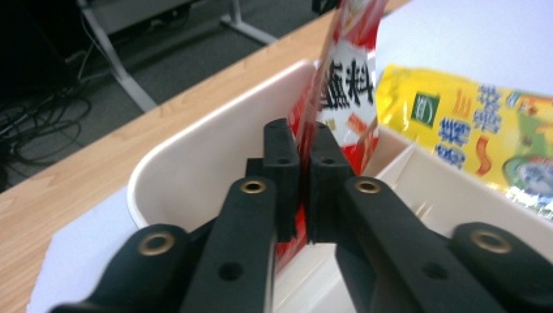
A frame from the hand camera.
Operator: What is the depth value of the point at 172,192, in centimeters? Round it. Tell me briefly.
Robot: From where the picture was taken, the point at 172,192 is about 14 centimeters away.
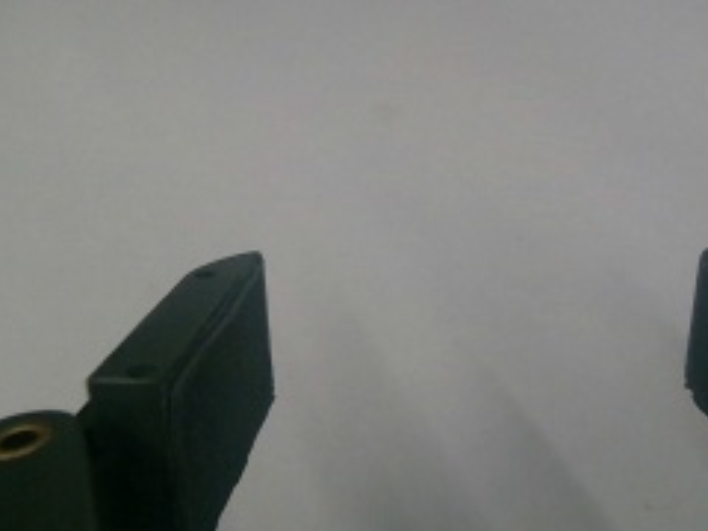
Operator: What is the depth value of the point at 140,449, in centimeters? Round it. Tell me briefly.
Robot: From where the picture was taken, the point at 140,449 is about 7 centimeters away.
